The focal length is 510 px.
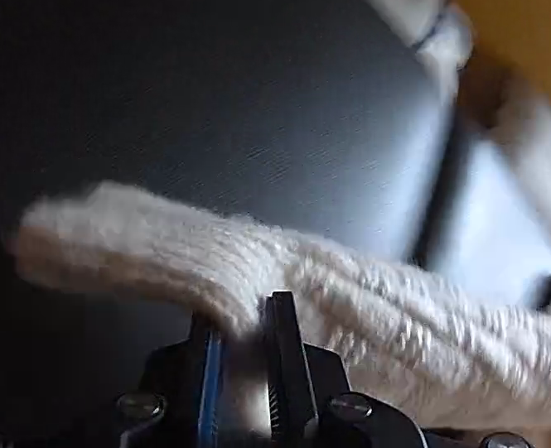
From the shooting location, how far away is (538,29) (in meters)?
0.841

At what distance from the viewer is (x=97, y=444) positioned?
6.6 centimetres

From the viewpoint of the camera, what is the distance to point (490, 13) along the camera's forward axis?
847 millimetres

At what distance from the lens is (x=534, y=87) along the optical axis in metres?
0.910

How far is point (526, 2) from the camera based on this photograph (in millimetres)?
815

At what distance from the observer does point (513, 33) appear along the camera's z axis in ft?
2.814

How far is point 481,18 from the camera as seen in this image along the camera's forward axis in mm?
856
